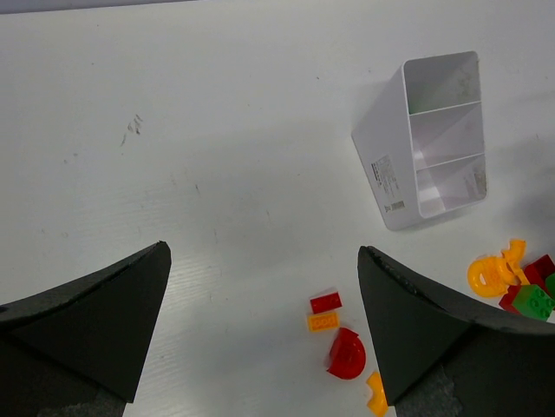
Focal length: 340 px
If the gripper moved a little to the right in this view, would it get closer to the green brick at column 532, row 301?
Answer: Yes
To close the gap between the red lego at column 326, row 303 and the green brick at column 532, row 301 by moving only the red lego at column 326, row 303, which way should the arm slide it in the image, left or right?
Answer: Right
